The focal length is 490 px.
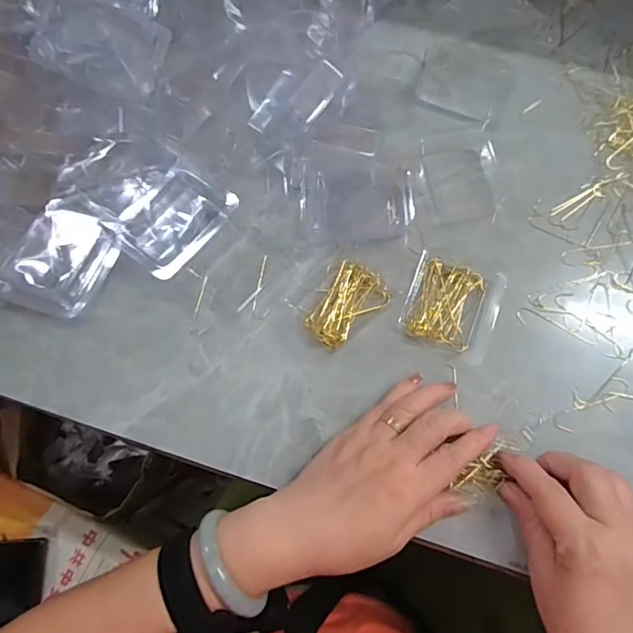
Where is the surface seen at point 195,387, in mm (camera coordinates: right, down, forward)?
(-93, 55, 384)

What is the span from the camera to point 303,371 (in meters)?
0.38

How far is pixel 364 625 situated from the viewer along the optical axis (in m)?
0.39

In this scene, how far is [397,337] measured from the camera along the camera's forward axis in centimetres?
37.8

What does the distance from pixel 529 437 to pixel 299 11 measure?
0.45 meters

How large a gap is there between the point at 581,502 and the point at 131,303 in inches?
14.00

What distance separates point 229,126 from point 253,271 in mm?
144

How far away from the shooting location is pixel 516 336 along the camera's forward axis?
0.37 m

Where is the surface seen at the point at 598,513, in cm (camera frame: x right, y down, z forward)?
(16.7, 11.7, 28.2)

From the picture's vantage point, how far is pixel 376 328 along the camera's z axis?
38.1 centimetres

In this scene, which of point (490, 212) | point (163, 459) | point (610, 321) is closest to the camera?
point (610, 321)

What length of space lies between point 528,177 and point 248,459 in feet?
1.08

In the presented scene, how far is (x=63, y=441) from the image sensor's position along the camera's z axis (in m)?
0.71

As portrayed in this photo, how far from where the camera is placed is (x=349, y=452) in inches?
12.96

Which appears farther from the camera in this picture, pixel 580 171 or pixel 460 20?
pixel 460 20

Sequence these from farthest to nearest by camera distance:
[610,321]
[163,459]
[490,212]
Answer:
1. [163,459]
2. [490,212]
3. [610,321]

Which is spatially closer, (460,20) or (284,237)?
(284,237)

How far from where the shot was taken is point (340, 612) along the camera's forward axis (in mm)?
404

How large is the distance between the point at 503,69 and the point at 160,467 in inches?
24.96

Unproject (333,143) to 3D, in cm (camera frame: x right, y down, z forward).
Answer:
(1.6, -15.7, 43.7)

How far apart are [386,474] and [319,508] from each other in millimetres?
47

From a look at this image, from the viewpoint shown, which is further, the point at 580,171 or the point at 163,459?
the point at 163,459

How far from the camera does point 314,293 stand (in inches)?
15.73
